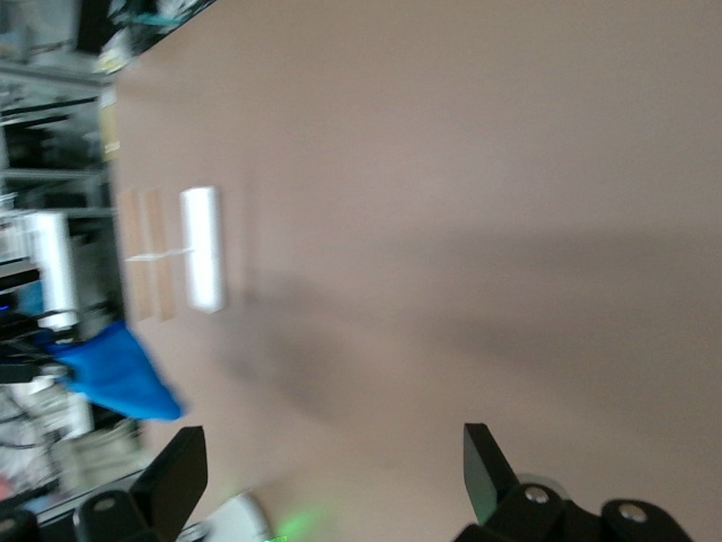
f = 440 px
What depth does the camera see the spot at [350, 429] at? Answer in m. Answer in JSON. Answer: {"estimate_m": 0.628}
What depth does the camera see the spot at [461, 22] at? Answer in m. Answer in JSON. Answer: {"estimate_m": 0.434}
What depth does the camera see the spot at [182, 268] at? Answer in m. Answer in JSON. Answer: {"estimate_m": 0.934}
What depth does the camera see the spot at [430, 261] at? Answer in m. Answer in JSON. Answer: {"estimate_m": 0.503}
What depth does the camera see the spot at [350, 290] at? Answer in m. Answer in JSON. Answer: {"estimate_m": 0.595}
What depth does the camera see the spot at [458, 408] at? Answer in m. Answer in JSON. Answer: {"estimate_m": 0.497}
